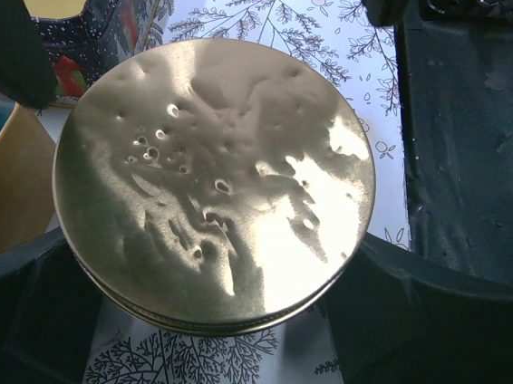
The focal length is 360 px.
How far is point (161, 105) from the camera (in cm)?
9.5
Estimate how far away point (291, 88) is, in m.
0.099
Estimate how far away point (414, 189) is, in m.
0.163
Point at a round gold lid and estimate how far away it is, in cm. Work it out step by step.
Pixel: (214, 166)
Endpoints: (54, 186), (373, 186)
Apparent span = 373 - 54 = 319 px
Physical span ≈ 7.7 cm
Distance = focal length · physical span / apparent span = 360 · 7.7 / 319 = 8.7 cm
